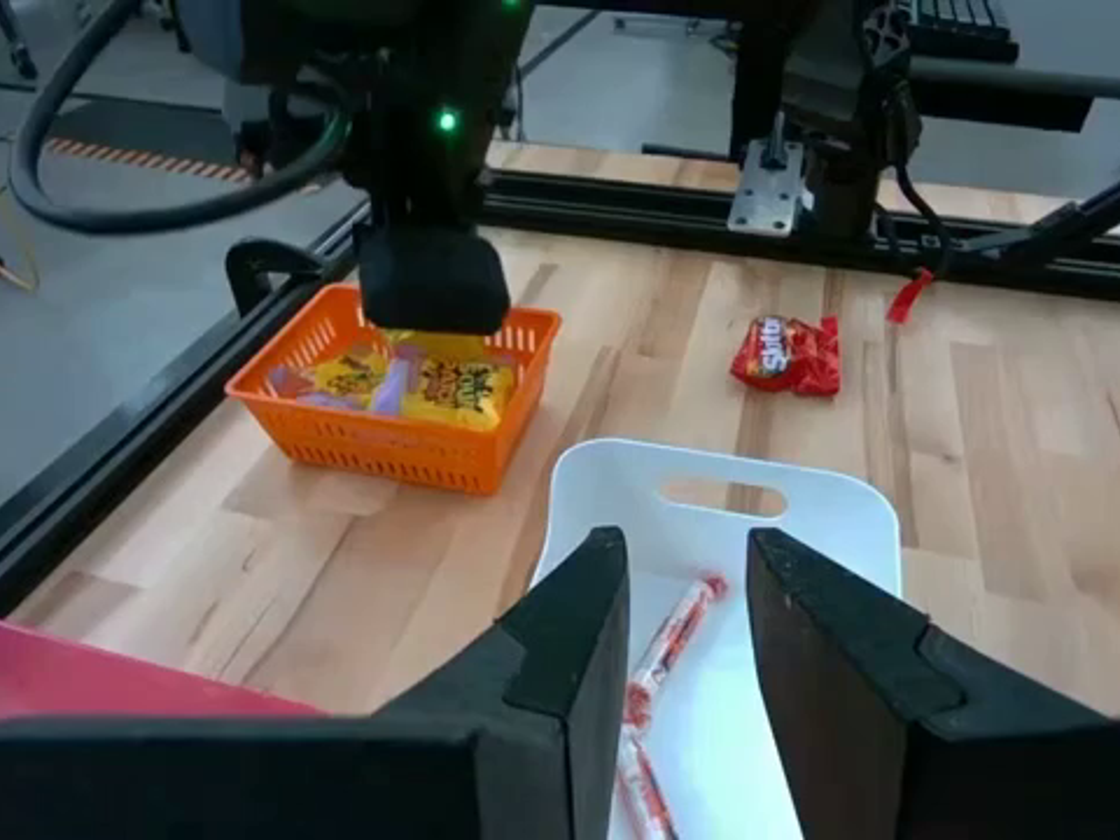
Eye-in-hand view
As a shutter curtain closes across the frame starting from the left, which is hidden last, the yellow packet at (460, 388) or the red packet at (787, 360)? the red packet
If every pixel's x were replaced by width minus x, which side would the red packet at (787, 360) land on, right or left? left
